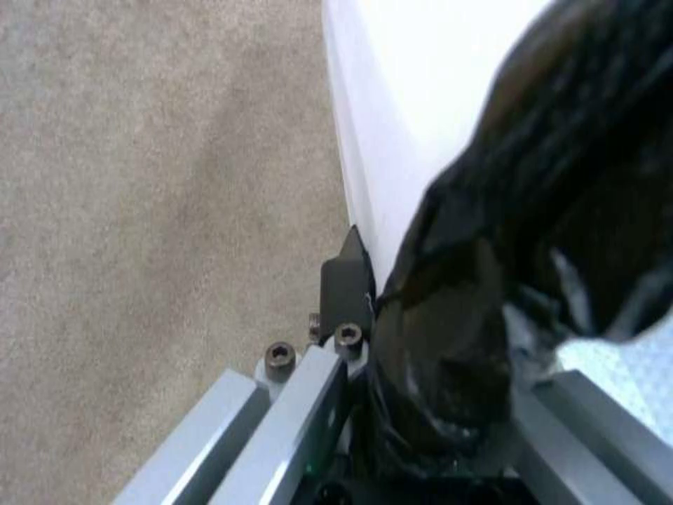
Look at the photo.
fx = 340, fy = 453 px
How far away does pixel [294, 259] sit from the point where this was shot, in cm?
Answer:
I'd estimate 43.1 cm.
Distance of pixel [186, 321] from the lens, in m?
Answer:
Around 0.369 m.
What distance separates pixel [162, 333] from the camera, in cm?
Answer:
35.9 cm or so.
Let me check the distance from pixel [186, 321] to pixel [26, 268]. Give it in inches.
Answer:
Just about 5.8 in.
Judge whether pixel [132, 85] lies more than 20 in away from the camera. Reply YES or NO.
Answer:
NO.
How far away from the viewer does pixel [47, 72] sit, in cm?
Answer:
Depth: 35.1 cm.
